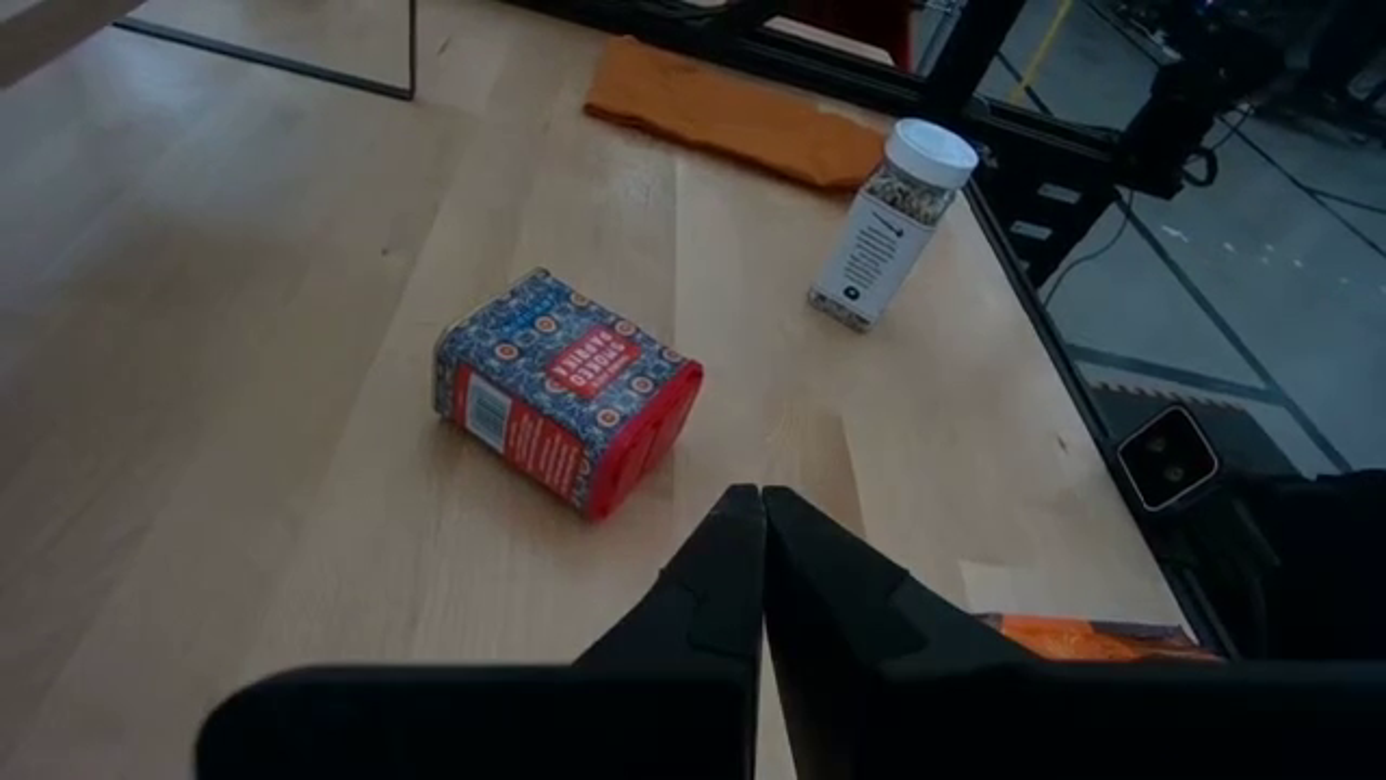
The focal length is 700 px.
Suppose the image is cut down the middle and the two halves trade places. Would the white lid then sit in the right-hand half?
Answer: no
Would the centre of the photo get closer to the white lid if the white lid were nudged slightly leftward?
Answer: yes
